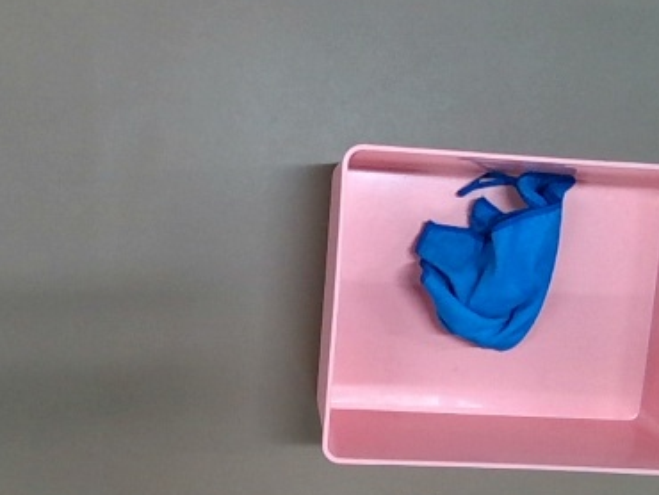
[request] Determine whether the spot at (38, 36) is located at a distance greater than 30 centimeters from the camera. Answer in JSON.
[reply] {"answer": true}
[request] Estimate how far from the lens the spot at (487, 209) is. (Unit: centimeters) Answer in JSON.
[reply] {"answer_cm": 62.3}
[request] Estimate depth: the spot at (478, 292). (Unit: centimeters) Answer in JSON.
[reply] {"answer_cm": 58.8}
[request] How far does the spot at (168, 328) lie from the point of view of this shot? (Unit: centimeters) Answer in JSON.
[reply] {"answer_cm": 59.9}
